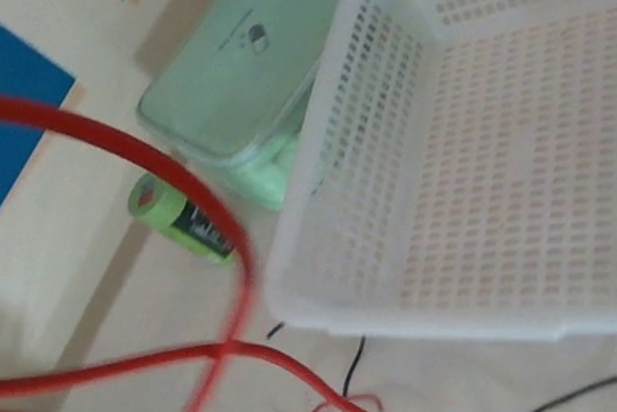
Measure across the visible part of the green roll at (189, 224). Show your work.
True size ≈ 10.6 cm
Opposite edges: (132, 189), (231, 251)
Apparent size = √((231 - 132)² + (251 - 189)²) = 117 px
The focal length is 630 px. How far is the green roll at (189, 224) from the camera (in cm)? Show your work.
Distance from the camera = focal length × true size / apparent size = 630 × 10.6 / 117 = 57.1 cm
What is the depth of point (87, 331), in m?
0.701
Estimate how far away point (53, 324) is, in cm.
71.2
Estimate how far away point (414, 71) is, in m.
0.554
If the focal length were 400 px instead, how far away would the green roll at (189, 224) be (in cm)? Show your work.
Distance from the camera = focal length × true size / apparent size = 400 × 10.6 / 117 = 36.2 cm
